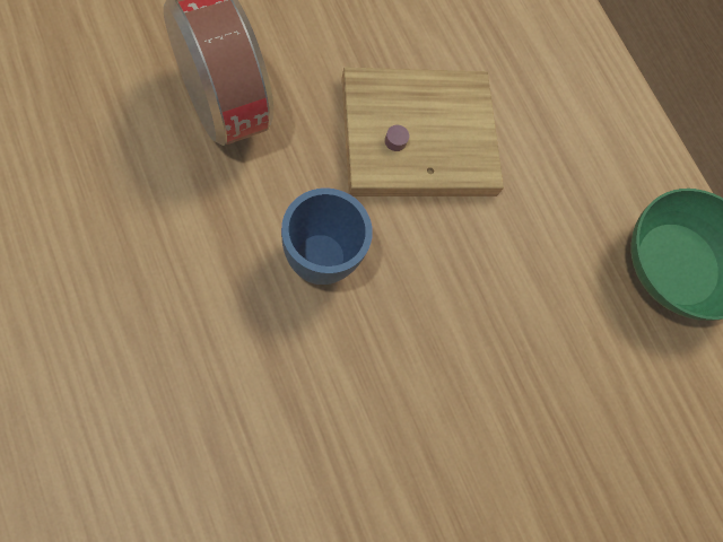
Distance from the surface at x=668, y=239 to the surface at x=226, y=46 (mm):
297
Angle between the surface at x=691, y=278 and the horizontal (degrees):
0
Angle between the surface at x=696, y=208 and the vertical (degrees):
31
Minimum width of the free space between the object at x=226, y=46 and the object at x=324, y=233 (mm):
50
